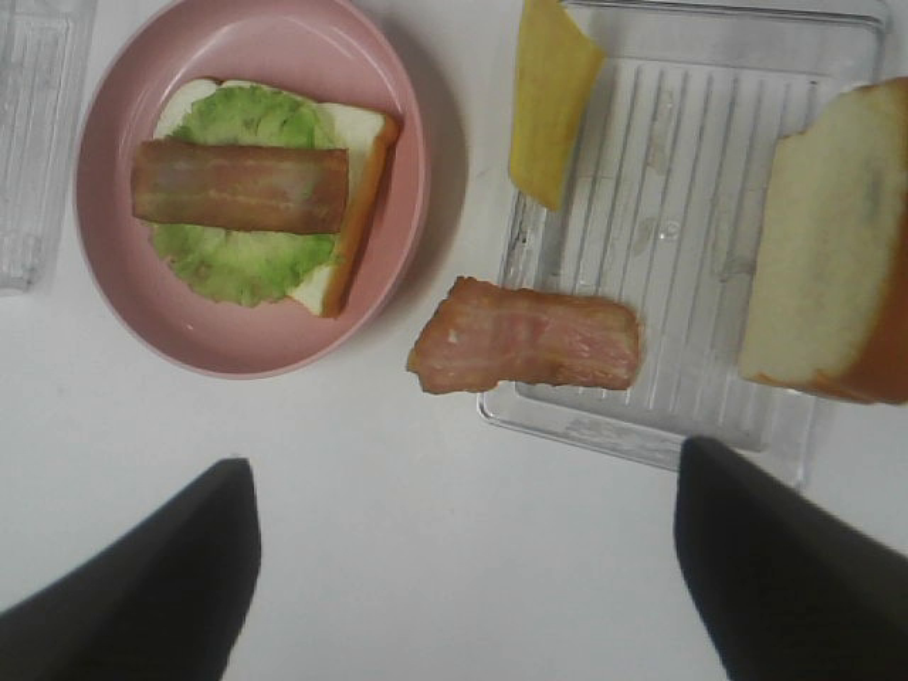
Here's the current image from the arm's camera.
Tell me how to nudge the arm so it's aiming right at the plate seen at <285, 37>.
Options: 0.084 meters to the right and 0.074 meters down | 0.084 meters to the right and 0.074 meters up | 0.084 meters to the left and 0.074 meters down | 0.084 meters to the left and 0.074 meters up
0.084 meters to the left and 0.074 meters up
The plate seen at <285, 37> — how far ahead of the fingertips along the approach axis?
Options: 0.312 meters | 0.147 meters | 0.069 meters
0.312 meters
